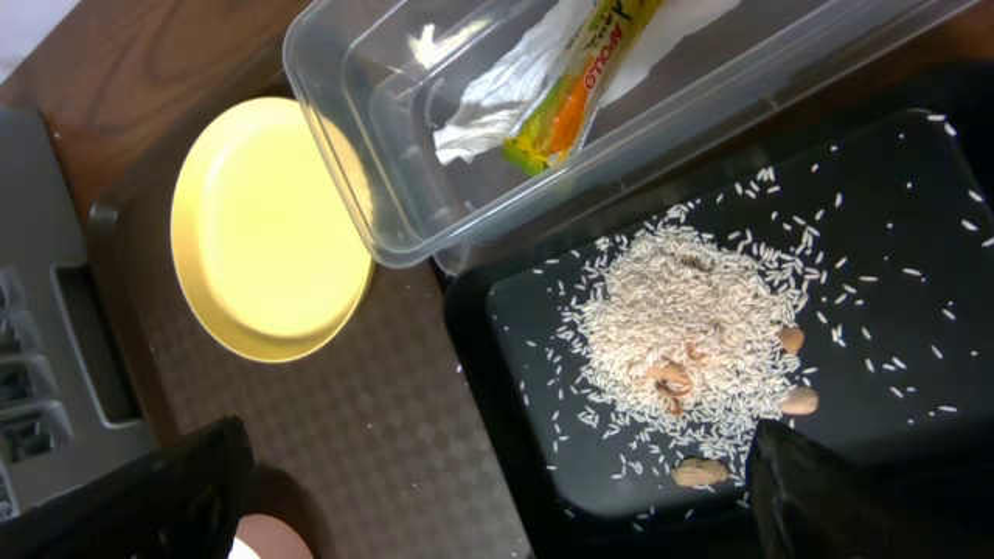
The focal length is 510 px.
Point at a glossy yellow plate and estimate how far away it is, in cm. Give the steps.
Position in the image: (271, 256)
Opposite edges: (207, 127), (312, 349)
Apparent span = √((312 − 207)² + (349 − 127)²) = 246 px
Physical span ≈ 18.1 cm
Depth = focal length × physical span / apparent span = 510 × 18.1 / 246 = 37.5 cm
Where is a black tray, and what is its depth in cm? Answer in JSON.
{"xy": [898, 149], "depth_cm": 23.4}
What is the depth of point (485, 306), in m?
0.315
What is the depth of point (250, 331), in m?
0.379
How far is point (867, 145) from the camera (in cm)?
23.9
